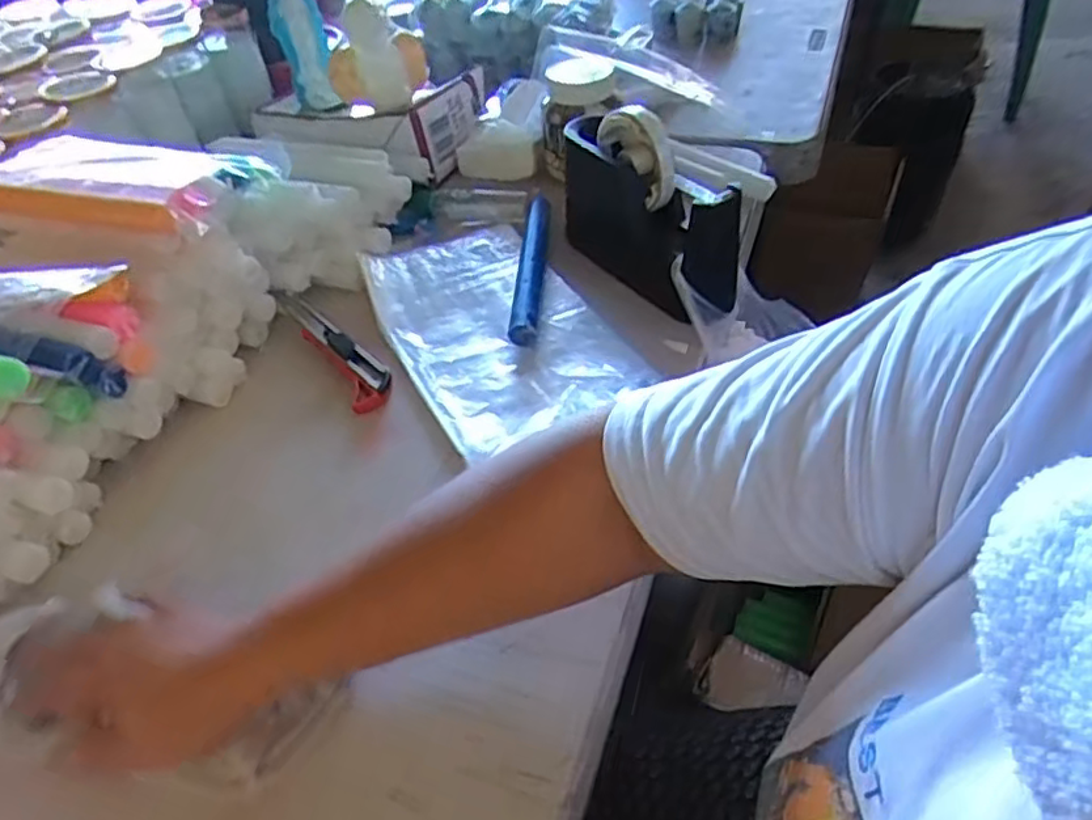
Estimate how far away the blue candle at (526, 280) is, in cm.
63.9
